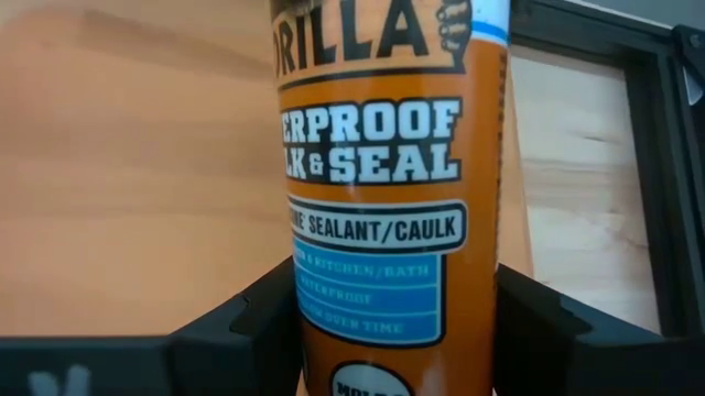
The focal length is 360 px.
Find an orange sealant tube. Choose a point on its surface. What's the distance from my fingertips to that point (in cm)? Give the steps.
Where the fingertips would meet: pixel (388, 260), depth ≈ 10.9 cm
Orange sealant tube: pixel (392, 64), depth ≈ 5.6 cm
Ahead = object depth - fingertip depth = 5.6 - 10.9 = -5.3 cm
Right of the fingertips ≈ -0.4 cm
Down from the fingertips ≈ -4.0 cm
Total distance = √(ahead² + right² + down²) = √((-5.3)² + (-0.4)² + (-4.0)²) = 6.7 cm
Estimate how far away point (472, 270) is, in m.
0.065
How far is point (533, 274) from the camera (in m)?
0.180
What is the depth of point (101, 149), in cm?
13.8
